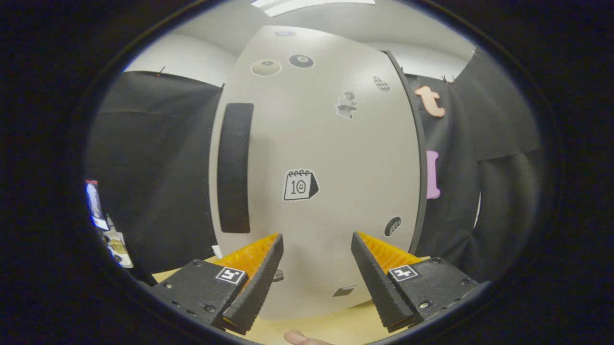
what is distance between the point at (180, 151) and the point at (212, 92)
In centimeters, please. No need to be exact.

60 cm

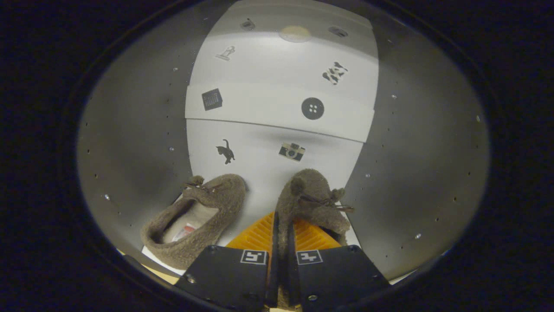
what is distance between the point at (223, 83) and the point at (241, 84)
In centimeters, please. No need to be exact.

3 cm

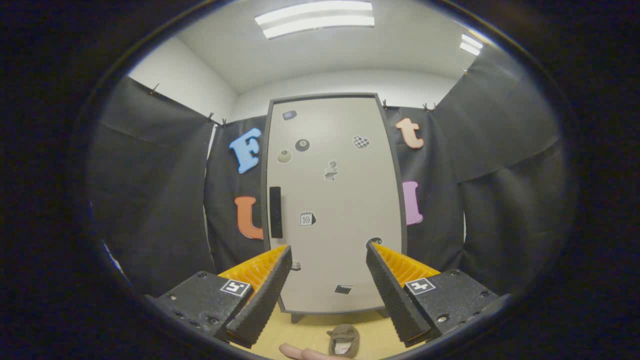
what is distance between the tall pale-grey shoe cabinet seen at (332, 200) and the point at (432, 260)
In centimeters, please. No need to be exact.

104 cm

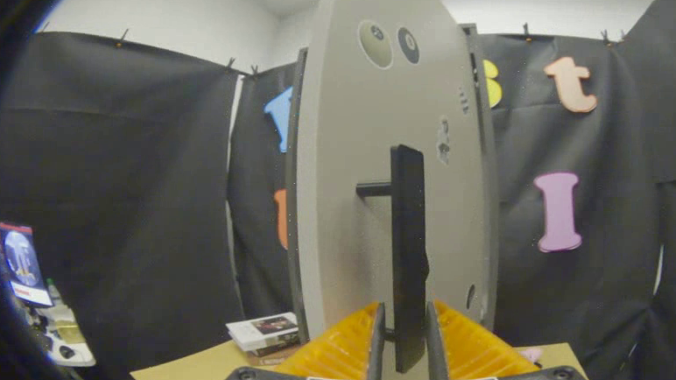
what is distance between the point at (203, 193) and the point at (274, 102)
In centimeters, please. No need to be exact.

57 cm

